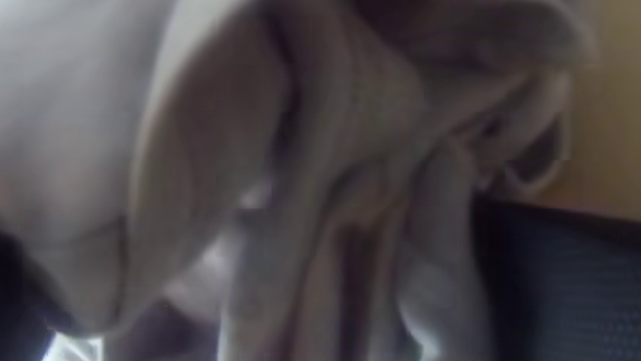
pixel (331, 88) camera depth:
7.6 cm
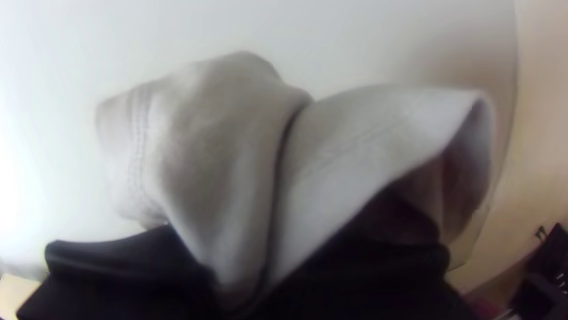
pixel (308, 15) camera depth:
29.5 cm
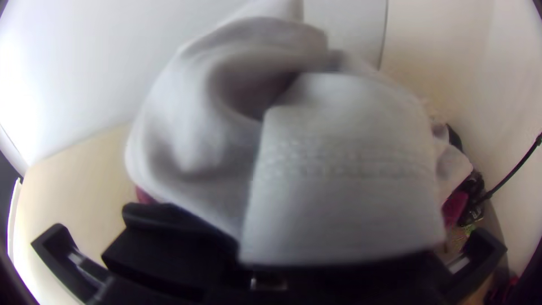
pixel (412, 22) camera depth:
34.0 cm
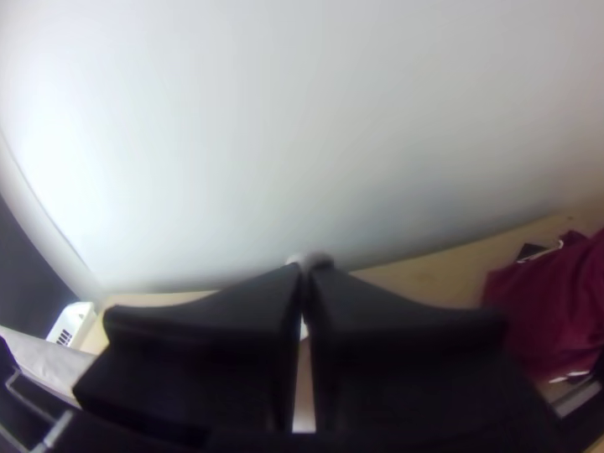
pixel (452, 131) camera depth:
40.2 cm
